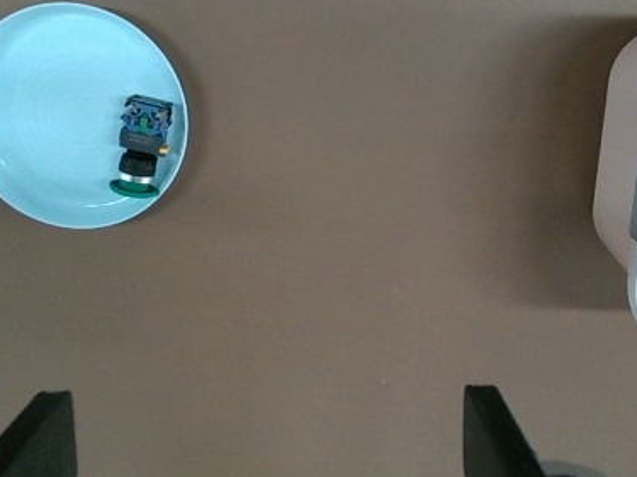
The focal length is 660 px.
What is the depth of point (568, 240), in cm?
57.1
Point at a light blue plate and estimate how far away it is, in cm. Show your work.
Pixel: (46, 82)
Edges: (72, 4), (72, 228)
Span in the image = 228 − 4 = 224 px
Actual span ≈ 18.3 cm
Distance = focal length × actual span / span in the image = 660 × 18.3 / 224 = 53.9 cm
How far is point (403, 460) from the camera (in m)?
0.626
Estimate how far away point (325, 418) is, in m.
0.615
